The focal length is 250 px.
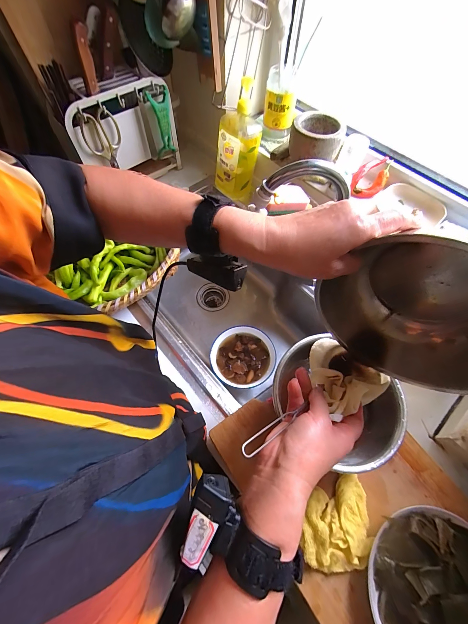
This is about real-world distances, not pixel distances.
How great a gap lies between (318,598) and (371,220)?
0.537 meters

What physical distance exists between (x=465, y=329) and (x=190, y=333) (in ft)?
2.187

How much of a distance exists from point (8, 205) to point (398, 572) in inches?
24.84

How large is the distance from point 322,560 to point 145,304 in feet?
1.939

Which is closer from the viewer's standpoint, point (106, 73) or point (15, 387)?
point (15, 387)

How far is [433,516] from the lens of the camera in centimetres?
40.1

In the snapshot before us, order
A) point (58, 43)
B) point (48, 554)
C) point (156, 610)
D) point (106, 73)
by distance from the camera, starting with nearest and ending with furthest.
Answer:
point (48, 554) < point (156, 610) < point (58, 43) < point (106, 73)

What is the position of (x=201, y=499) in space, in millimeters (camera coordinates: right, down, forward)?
(-29, 168, 228)

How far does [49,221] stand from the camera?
0.231 m

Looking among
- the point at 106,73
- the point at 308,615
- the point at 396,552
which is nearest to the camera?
the point at 396,552

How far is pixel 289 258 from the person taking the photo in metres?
0.253

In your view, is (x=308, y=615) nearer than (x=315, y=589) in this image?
No

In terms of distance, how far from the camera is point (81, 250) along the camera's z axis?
0.948ft

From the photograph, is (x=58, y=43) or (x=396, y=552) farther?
(x=58, y=43)

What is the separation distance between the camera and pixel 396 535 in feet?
1.255

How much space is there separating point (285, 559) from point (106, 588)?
13.7 centimetres

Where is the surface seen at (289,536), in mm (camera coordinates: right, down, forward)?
(46, 186, 211)

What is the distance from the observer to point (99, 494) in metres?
0.175

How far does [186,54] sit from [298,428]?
90.4 centimetres

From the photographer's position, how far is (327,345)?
38.2 centimetres

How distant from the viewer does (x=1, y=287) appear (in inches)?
7.54

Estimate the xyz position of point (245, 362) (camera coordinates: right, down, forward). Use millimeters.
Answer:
(32, 138, 695)

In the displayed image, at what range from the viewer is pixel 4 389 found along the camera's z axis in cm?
15.1
